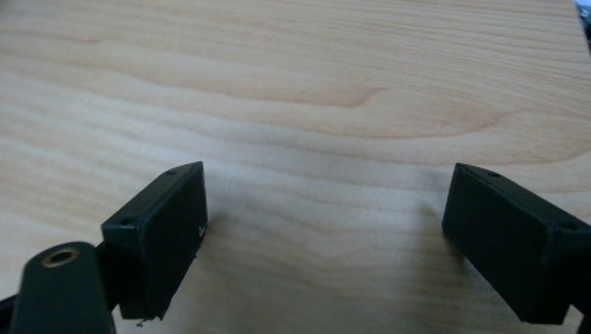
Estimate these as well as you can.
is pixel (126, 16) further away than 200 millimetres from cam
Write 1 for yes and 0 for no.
0
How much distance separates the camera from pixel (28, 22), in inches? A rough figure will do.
Approximately 6 inches
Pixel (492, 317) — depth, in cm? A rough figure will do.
Approximately 9 centimetres
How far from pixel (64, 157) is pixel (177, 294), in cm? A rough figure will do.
Approximately 7 centimetres
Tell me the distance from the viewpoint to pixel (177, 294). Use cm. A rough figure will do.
Approximately 9 centimetres
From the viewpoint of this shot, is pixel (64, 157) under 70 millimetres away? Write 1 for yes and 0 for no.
0
